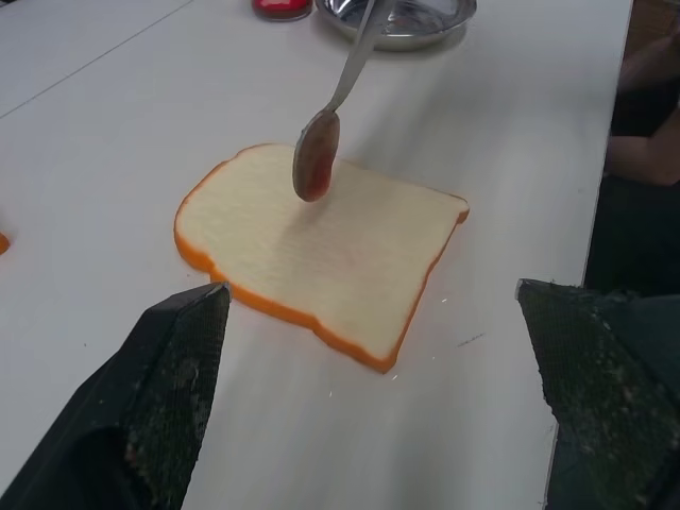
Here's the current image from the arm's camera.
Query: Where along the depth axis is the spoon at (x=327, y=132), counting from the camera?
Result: Somewhere near 0.183 m.
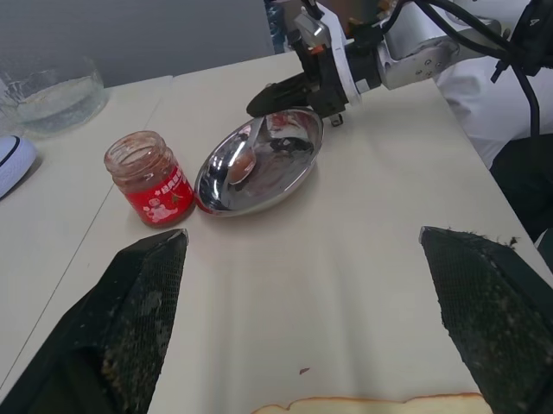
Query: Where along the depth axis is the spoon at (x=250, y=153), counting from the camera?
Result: Somewhere near 0.356 m.
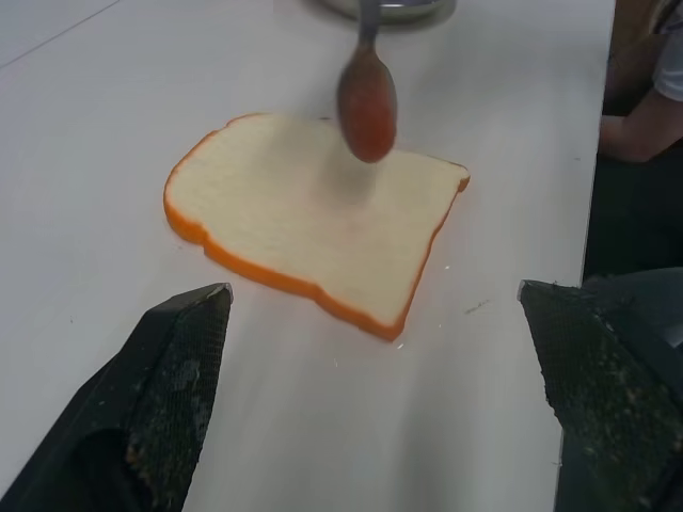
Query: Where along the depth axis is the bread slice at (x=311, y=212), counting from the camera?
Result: Somewhere near 0.205 m.
